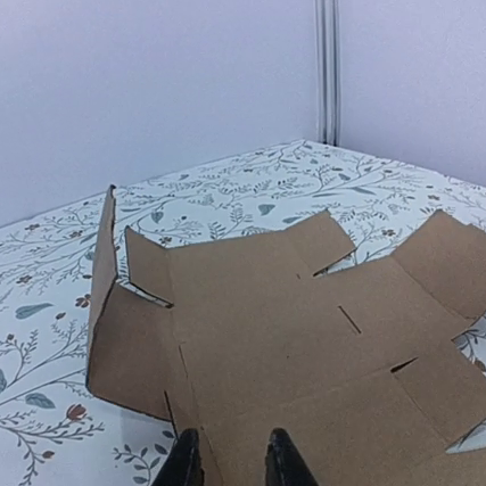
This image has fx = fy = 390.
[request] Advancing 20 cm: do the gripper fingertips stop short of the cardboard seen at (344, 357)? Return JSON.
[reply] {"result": false}
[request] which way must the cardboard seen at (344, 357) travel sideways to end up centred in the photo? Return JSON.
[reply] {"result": "left"}
